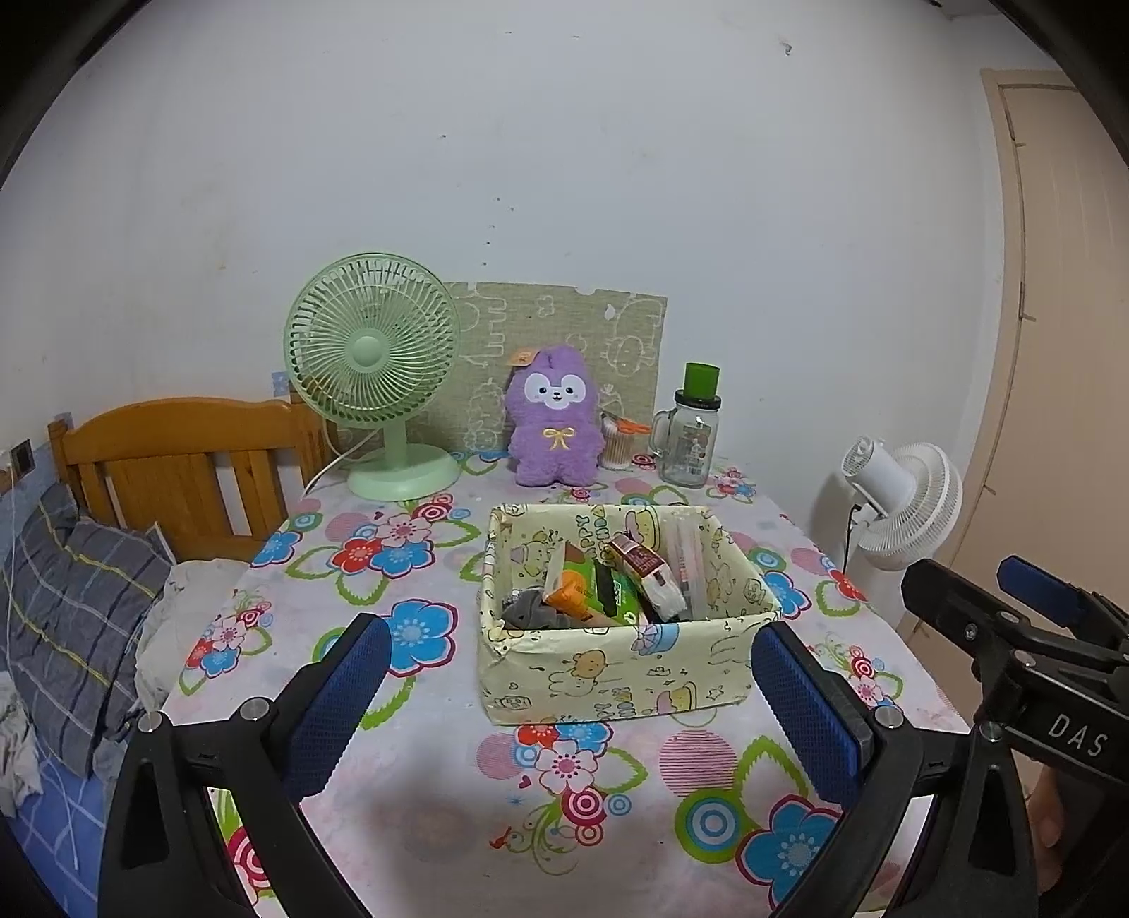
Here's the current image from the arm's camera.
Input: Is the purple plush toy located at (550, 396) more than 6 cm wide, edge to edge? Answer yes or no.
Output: Yes
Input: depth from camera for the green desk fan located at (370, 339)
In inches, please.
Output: The depth is 16.4 in.
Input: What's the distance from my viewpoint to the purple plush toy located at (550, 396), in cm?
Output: Its depth is about 61.7 cm.
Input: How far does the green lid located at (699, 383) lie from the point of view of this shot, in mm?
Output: The camera is 598 mm from the green lid located at (699, 383).
